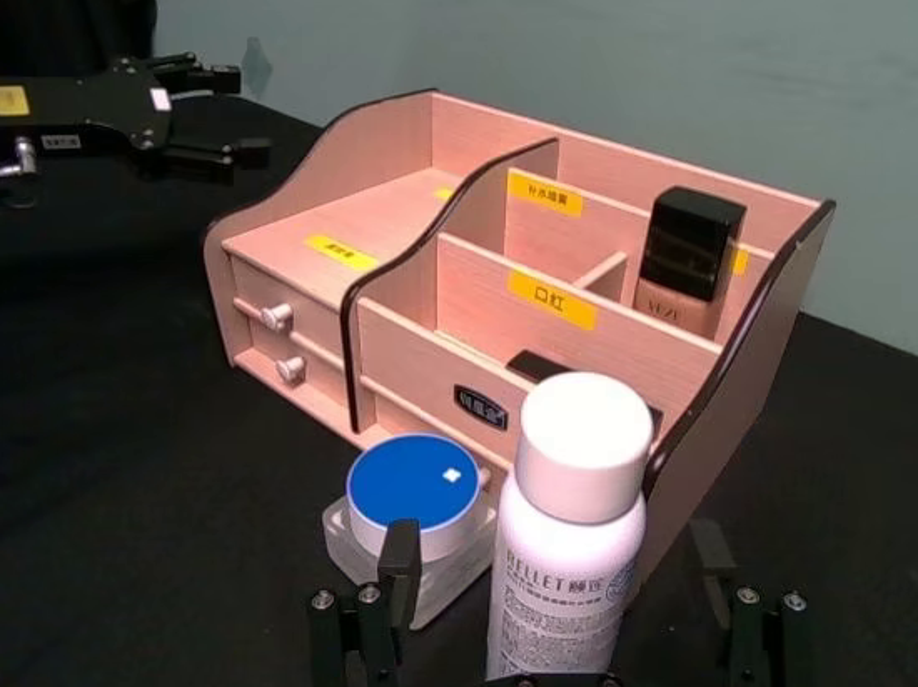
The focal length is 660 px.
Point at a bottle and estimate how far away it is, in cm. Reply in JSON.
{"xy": [573, 506], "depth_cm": 17.1}
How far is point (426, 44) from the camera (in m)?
0.666
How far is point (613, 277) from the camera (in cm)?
35.0
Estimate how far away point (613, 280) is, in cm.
35.2
